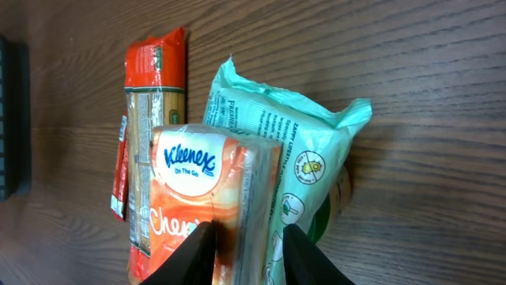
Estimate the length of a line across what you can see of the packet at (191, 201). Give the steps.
Physical span ≈ 5.2 cm
Edge pixels: (150, 195), (268, 213)
Span in pixels = √((268 − 150)² + (213 − 195)²) = 119 px
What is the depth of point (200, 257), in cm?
7.2
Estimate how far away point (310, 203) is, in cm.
10.2
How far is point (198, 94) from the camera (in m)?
0.28
